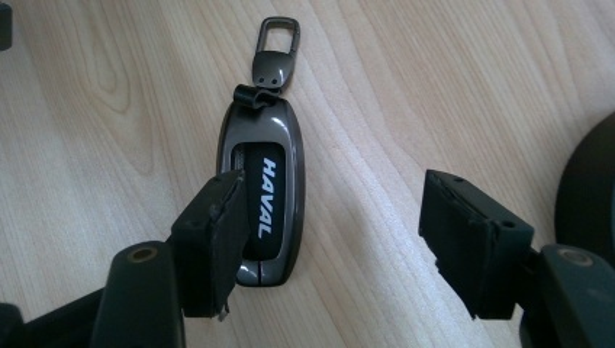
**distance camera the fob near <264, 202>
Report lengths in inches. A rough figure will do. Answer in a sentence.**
The camera is separated from the fob near <264, 202> by 6 inches.

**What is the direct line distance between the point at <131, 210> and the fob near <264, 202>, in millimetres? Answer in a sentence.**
Going straight from the point at <131, 210> to the fob near <264, 202> covers 72 millimetres.

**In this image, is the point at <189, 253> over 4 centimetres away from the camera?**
yes

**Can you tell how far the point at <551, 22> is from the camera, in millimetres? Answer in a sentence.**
Along the camera's viewing axis, the point at <551, 22> is 174 millimetres out.

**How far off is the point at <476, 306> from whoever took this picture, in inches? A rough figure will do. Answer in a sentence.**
The point at <476, 306> lies at roughly 3 inches from the camera.

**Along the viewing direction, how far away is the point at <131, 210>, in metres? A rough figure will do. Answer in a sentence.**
In this image, the depth of the point at <131, 210> is roughly 0.16 metres.

